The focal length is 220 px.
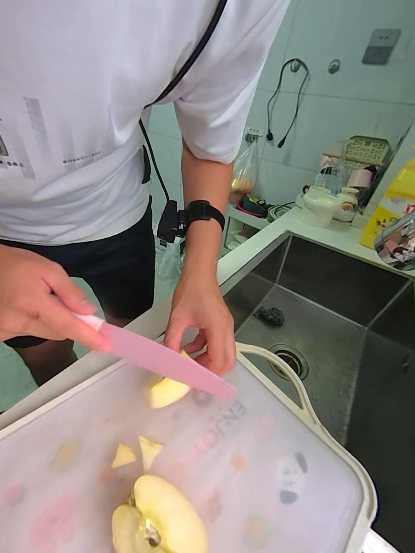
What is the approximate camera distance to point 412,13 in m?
0.81

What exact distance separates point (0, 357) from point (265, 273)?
1403mm

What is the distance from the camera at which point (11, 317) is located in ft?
0.67

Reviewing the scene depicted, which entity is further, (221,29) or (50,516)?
(50,516)

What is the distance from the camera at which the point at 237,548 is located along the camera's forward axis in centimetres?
19.4

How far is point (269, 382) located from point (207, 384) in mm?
134

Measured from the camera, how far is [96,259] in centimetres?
43.2

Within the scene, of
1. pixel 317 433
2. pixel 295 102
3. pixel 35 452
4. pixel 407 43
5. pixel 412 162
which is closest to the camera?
pixel 35 452

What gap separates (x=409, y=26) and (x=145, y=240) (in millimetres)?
1250

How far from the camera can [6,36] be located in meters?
0.12

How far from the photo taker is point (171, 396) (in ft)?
0.88

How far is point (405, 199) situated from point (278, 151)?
0.84 metres

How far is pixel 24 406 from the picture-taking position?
0.903 ft

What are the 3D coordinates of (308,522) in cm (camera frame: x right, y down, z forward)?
(9.6, 23.5, 21.2)

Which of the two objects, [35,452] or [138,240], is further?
[138,240]

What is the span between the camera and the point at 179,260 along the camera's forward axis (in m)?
1.75

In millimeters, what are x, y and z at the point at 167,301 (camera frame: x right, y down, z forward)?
(-83, 52, 459)

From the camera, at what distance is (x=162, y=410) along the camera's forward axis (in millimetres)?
273

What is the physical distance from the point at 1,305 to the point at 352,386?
71.1 cm

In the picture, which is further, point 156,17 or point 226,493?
point 226,493

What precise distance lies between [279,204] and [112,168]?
44.39 inches

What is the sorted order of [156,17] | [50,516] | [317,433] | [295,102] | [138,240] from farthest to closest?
[295,102], [138,240], [317,433], [50,516], [156,17]

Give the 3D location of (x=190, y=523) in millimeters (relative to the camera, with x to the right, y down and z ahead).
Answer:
(-14, 204, 184)
